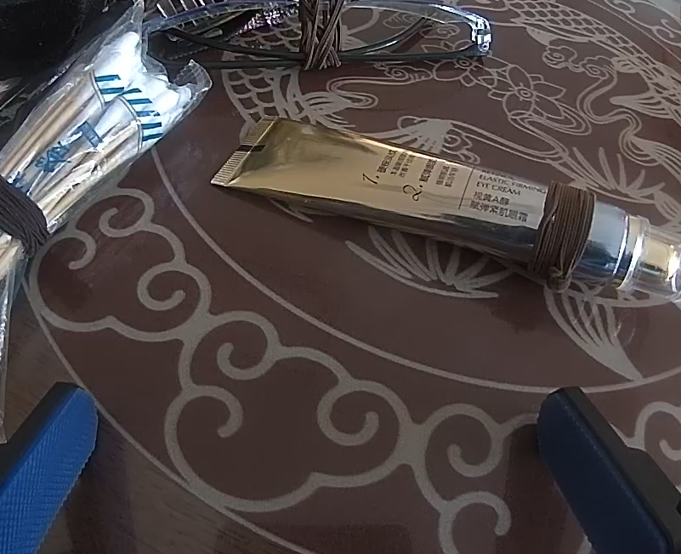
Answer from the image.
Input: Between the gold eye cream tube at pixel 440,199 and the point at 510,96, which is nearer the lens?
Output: the gold eye cream tube at pixel 440,199
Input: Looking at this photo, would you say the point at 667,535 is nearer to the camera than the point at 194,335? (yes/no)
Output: yes
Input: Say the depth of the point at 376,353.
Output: approximately 122 mm
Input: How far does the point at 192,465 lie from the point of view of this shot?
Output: approximately 106 mm
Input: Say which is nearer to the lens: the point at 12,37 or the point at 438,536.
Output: the point at 438,536
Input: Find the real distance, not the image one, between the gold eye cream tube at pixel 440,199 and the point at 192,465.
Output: approximately 86 mm
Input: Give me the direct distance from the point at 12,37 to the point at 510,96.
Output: approximately 174 mm
